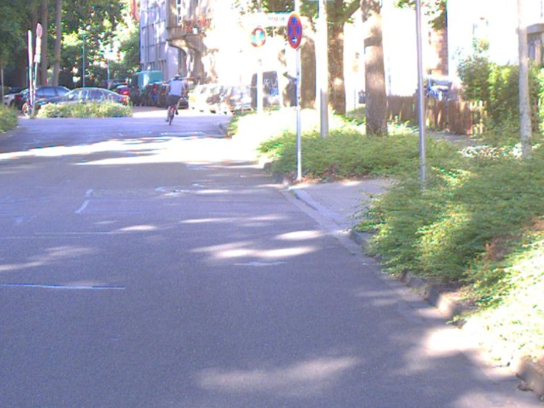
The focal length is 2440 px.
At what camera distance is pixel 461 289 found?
17.5m

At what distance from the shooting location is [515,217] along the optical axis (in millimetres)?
17777

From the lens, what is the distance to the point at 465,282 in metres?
17.8

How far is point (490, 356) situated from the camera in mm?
14031

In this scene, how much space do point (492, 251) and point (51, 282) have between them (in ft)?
11.5

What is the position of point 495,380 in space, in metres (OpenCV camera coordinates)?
(1.17, 0.92, 12.86)

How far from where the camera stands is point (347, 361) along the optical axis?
13.8 metres

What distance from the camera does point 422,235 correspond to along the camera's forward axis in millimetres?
19849

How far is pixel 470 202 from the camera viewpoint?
1956cm

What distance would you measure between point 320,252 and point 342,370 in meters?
8.96

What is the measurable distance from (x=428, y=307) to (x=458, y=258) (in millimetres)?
1290

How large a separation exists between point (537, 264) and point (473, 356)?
0.90 meters

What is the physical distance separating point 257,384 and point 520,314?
229 cm

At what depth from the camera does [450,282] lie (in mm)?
17917

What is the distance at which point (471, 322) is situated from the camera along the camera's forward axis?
50.4 feet

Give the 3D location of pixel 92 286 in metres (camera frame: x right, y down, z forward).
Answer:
(-1.38, 0.63, 18.79)

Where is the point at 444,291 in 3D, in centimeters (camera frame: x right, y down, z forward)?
(124, 63, 1768)
